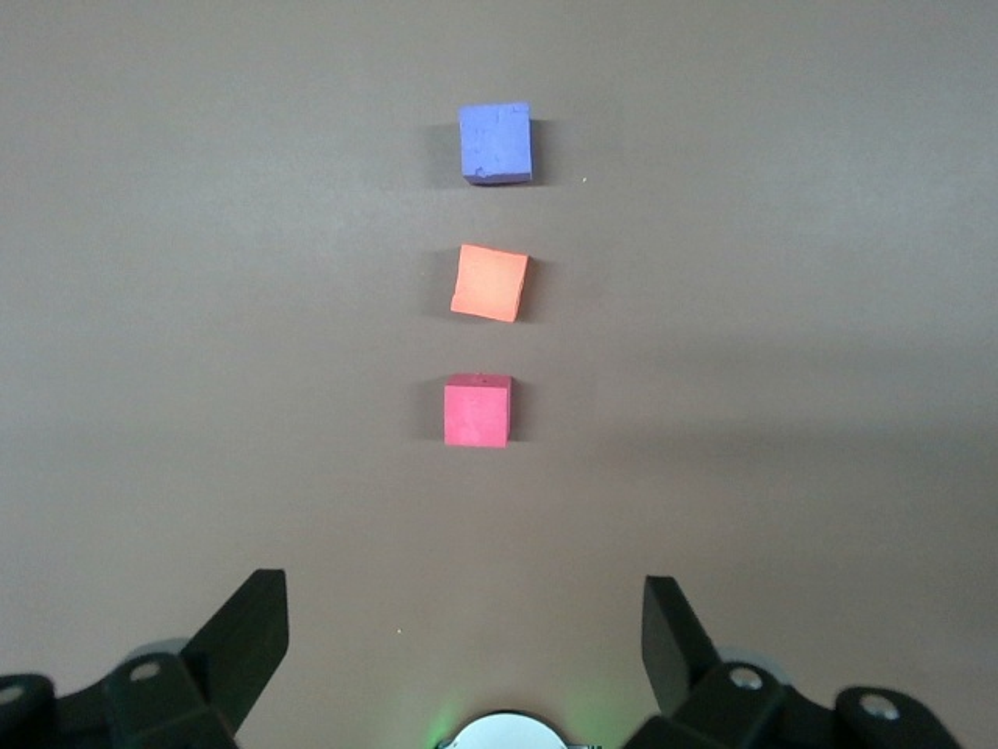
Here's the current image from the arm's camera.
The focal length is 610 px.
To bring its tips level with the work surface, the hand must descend 0.466 metres.
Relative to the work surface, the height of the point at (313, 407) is 0.000 metres.
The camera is 0.614 metres above the work surface.
